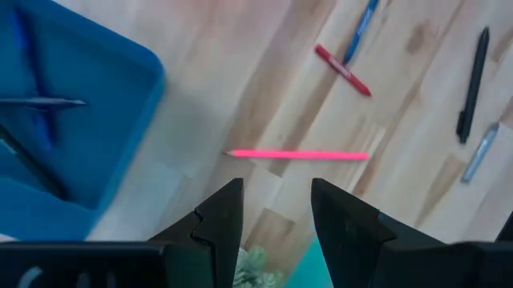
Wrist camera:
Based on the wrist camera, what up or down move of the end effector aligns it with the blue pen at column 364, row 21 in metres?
up 0.090
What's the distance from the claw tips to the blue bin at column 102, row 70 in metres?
0.250
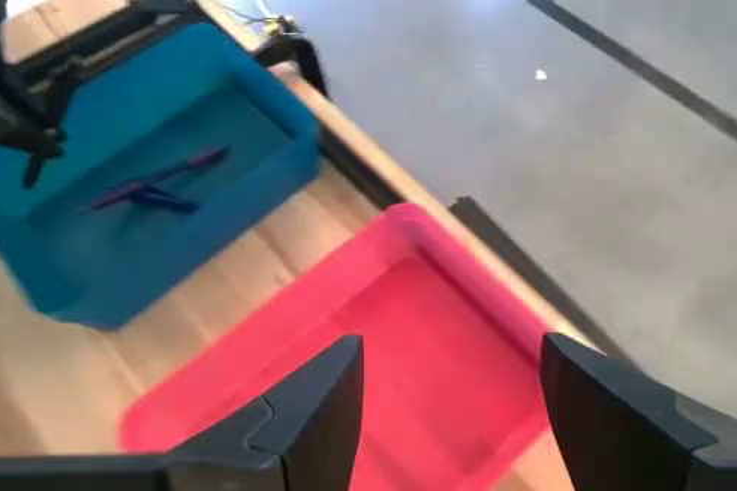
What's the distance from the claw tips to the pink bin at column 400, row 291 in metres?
0.298
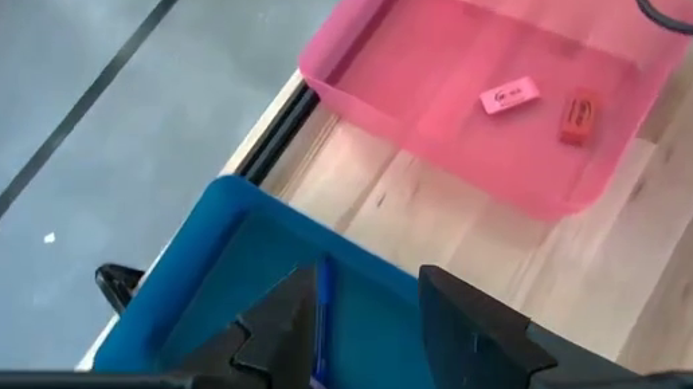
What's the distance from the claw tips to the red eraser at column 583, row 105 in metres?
0.346
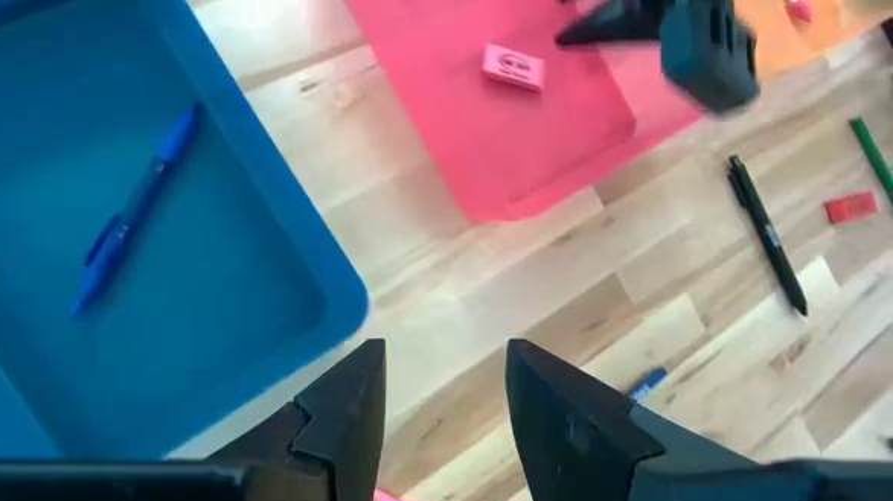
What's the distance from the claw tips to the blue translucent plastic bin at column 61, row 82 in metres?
0.298
